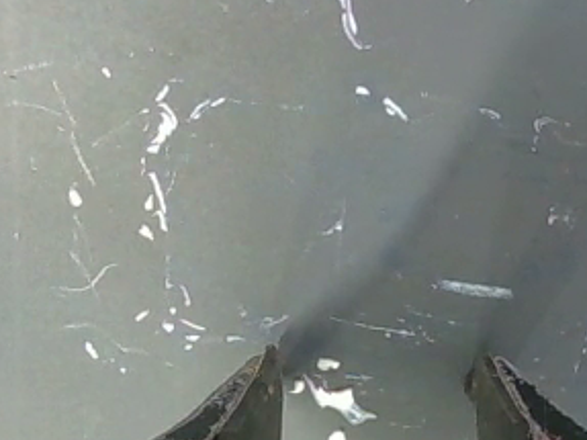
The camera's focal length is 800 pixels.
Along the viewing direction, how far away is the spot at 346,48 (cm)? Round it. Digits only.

14

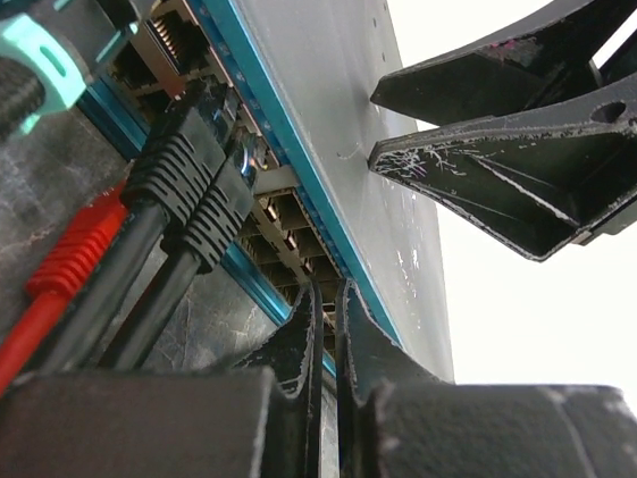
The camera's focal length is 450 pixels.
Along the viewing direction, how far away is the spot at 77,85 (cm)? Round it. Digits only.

6

